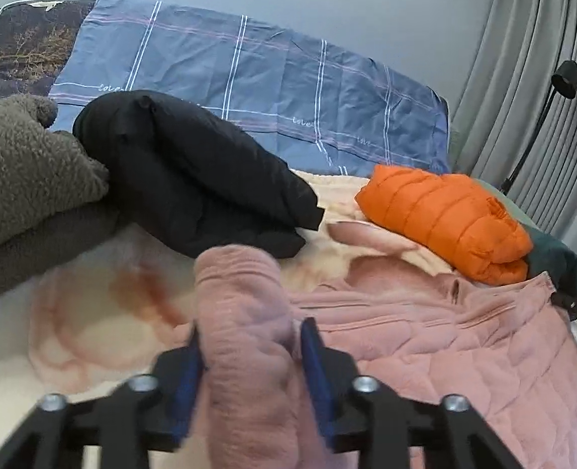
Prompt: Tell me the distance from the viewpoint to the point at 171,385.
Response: ~0.076 m

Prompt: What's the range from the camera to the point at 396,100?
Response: ~1.145 m

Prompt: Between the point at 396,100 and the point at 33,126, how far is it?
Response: ~1.263 m

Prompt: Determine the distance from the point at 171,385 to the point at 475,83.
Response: ~1.951 m

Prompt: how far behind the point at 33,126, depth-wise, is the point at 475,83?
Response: ~1.232 m

